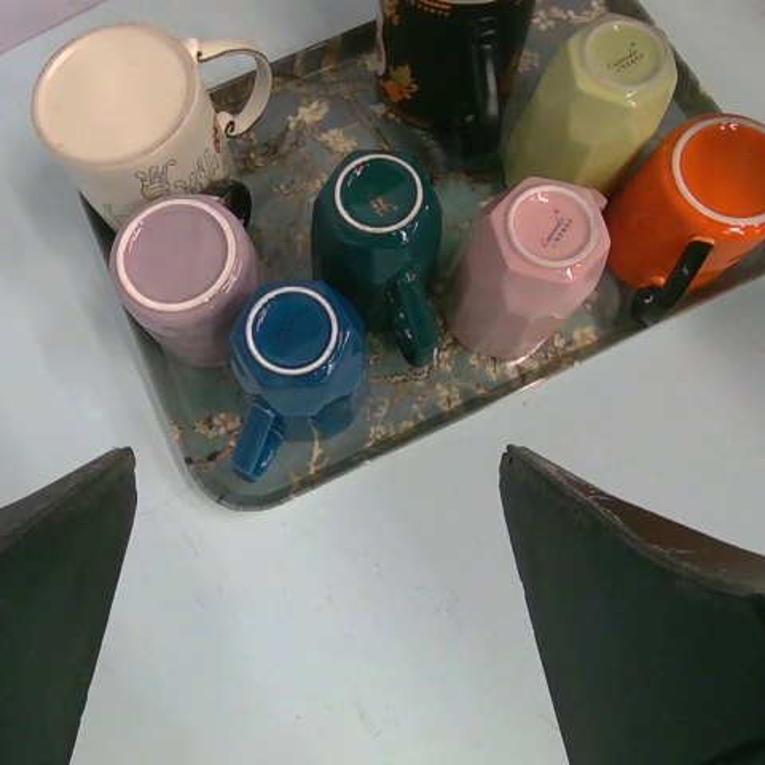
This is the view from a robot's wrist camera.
Sliding the cream ceramic mug @ x=125, y=115 toward the pink mug @ x=536, y=247? Push it left or right, as the camera sees it? Answer: right
If I crop a thin strip at a time from the right side, which of the pink mug @ x=536, y=247 or the cream ceramic mug @ x=125, y=115 stays in the picture longer? Answer: the cream ceramic mug
